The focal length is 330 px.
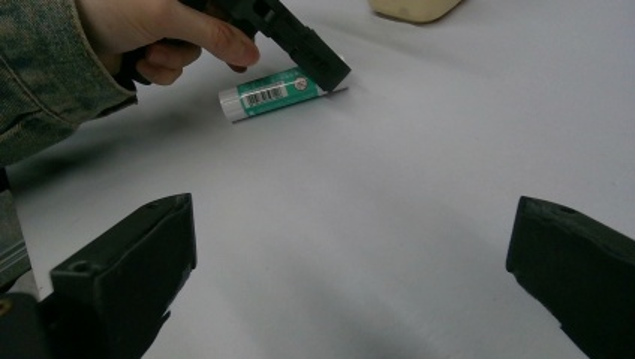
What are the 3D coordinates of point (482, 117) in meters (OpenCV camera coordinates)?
(0.105, -0.039, 0.206)

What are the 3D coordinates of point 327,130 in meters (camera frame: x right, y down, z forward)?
(0.007, -0.034, 0.227)

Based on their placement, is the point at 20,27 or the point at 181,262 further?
the point at 20,27

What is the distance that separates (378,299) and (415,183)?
0.230 ft

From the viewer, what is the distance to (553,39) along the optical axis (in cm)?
24.1

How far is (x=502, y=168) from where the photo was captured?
17.9 centimetres

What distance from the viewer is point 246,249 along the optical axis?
0.18 metres

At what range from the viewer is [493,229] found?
0.518ft

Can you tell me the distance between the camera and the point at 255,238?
183 mm

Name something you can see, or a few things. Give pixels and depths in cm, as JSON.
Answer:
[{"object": "green sleeve", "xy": [47, 77], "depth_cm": 19.5}]

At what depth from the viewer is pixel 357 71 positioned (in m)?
0.27

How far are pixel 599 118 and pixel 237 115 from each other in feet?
0.75

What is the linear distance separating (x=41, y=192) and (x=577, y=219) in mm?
324

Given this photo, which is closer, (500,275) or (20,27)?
(500,275)

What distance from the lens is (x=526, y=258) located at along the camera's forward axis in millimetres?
85

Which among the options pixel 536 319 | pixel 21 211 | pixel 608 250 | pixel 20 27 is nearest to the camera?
pixel 608 250

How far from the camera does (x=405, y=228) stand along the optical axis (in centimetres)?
16.8

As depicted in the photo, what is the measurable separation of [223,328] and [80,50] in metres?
0.18
